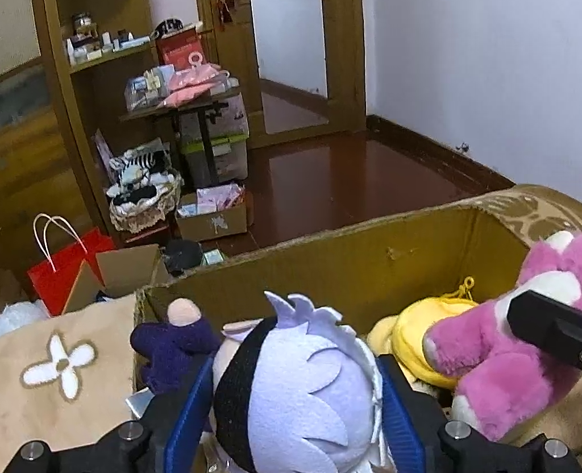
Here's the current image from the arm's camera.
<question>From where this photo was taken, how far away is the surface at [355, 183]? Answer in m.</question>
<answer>1.56 m</answer>
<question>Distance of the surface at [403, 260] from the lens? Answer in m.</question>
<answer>0.24 m</answer>
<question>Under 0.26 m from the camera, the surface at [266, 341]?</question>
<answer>yes</answer>
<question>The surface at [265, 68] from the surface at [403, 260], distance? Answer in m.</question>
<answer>1.81 m</answer>
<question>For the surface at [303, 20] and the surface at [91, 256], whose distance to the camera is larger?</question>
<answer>the surface at [303, 20]</answer>
